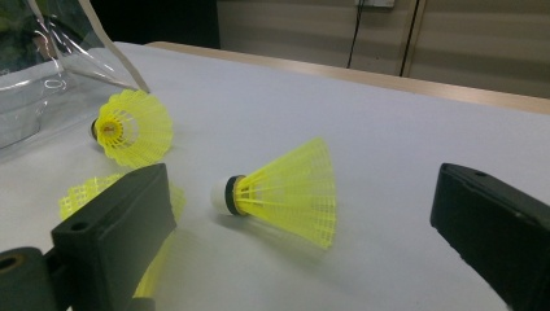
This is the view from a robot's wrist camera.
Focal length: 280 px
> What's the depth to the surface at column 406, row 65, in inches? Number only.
49.7
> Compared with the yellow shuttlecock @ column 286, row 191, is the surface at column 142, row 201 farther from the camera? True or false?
False.
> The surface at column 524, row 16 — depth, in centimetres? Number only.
100.1
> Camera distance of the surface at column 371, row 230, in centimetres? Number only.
18.1
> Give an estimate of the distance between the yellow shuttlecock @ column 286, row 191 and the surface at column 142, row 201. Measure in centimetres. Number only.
8.8
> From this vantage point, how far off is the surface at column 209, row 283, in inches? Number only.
6.2
